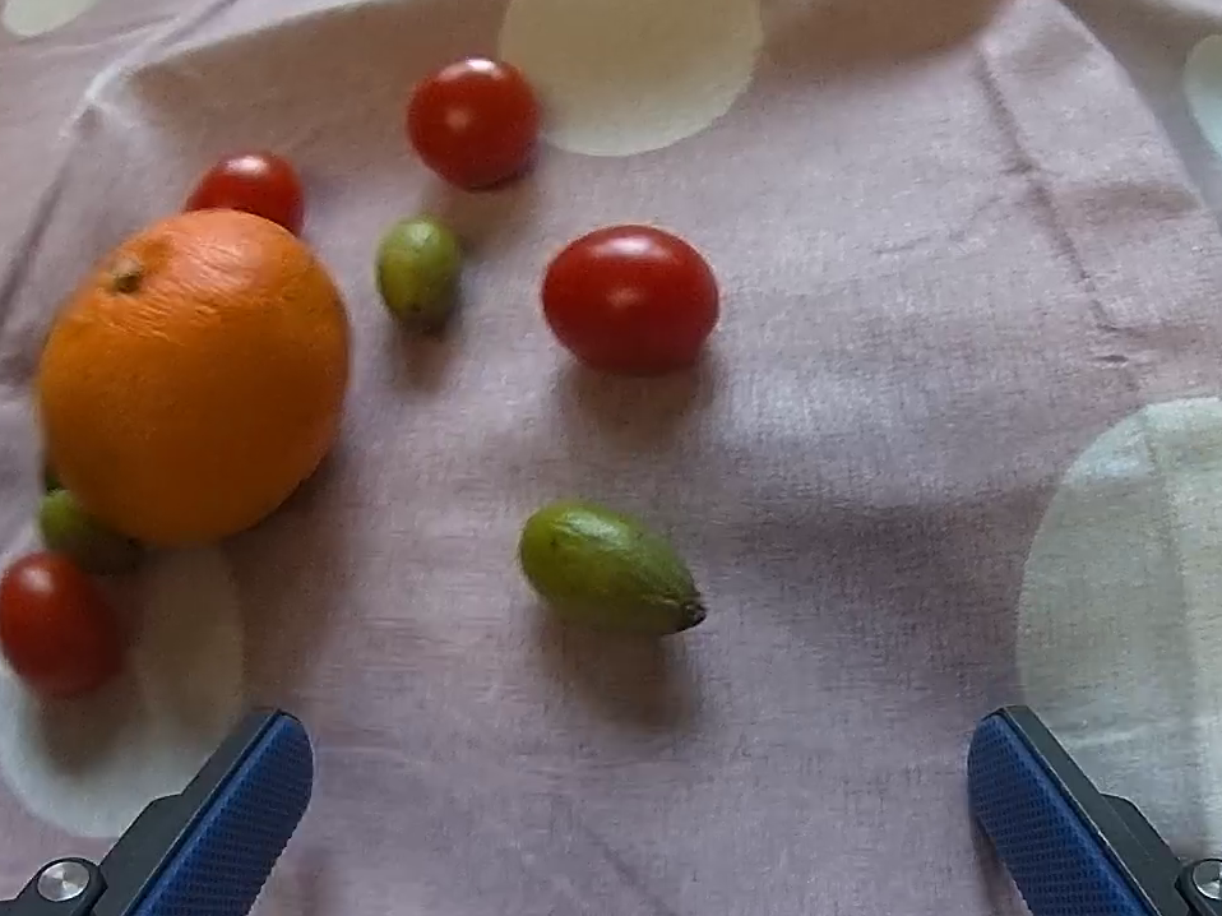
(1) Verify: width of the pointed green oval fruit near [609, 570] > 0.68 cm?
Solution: yes
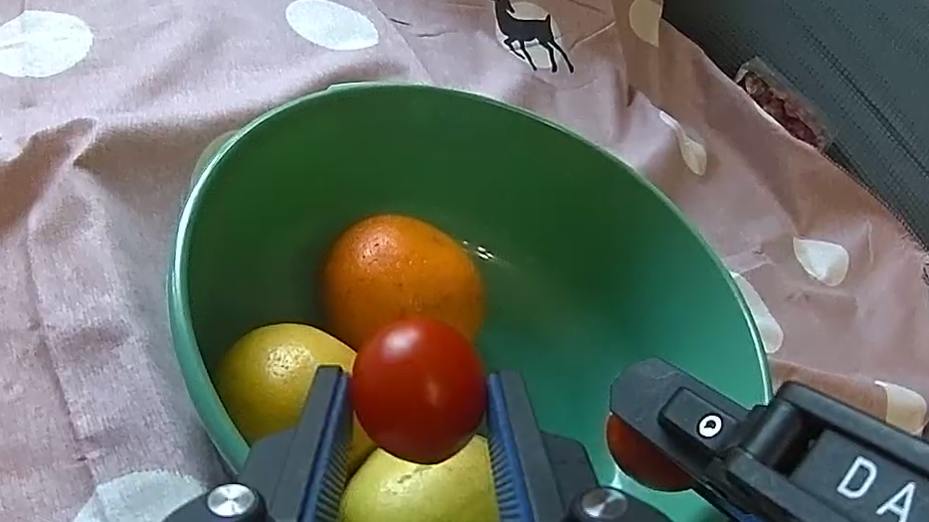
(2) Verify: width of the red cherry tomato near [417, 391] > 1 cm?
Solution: yes
